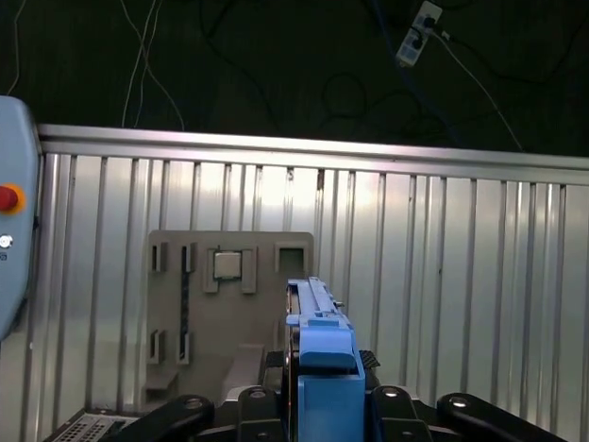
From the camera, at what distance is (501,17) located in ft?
4.484

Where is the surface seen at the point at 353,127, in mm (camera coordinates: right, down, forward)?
(210, -331, 1341)

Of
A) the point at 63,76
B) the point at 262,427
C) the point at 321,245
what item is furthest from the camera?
the point at 63,76

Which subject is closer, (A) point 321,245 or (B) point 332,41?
(A) point 321,245

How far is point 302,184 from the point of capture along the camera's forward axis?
1.595 feet

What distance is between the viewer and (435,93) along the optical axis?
1351mm

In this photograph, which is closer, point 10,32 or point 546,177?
point 546,177

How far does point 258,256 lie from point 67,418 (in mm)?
319

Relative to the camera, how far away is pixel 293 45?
1.339 m

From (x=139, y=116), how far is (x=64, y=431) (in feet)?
3.739

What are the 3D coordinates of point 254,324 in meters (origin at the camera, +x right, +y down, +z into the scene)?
(-0.050, 0.129, 0.467)

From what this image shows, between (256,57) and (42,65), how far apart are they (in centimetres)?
77.3

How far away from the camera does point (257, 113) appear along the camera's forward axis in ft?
4.379

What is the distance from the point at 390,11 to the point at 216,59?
64.8cm

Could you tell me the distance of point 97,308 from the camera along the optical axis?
18.69 inches

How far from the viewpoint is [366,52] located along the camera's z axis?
1.343 meters

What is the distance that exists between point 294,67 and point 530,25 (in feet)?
2.895

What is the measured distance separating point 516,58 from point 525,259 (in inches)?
47.45

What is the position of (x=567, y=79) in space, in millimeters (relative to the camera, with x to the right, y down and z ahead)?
(1005, -519, 1371)

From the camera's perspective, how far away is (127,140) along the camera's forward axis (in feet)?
1.583

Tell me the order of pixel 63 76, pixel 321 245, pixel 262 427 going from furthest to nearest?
pixel 63 76
pixel 321 245
pixel 262 427

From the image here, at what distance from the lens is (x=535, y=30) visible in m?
1.373

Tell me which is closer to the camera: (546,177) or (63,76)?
(546,177)
